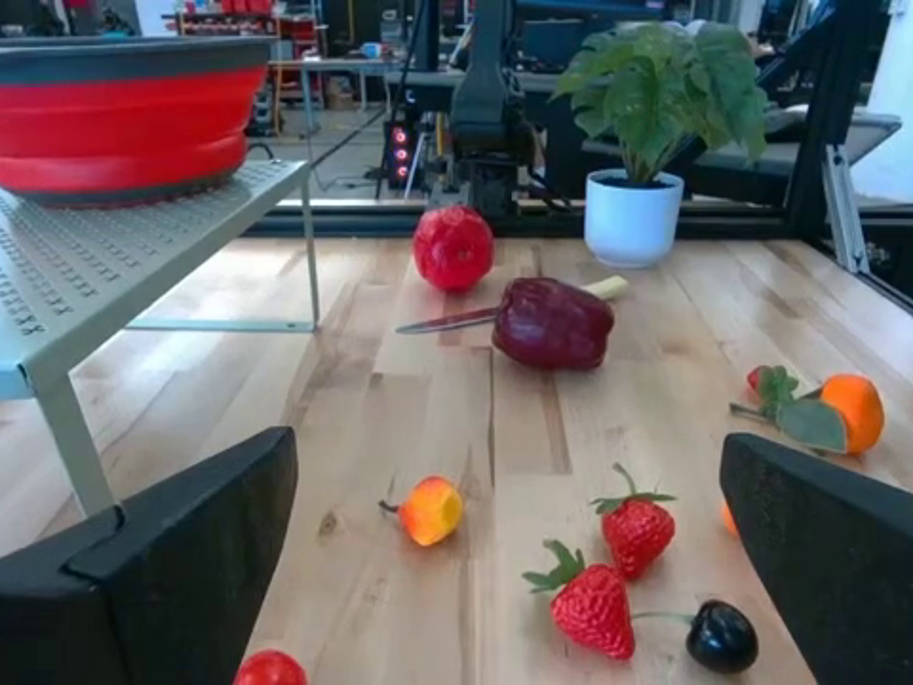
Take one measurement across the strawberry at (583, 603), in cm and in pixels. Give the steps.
Physical size ≈ 3.1 cm
Endpoints: (567, 635), (604, 565)
Size in pixels = √((604 - 567)² + (635 - 565)²) = 79 px
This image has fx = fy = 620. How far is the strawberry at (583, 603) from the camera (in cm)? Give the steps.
Distance from the camera = focal length · physical size / size in pixels = 620 · 3.1 / 79 = 24.3 cm
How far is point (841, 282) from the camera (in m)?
0.603
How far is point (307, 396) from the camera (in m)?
0.424
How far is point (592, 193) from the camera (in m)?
0.648
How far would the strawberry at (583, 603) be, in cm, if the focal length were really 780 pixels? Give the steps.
Distance from the camera = focal length · physical size / size in pixels = 780 · 3.1 / 79 = 30.6 cm
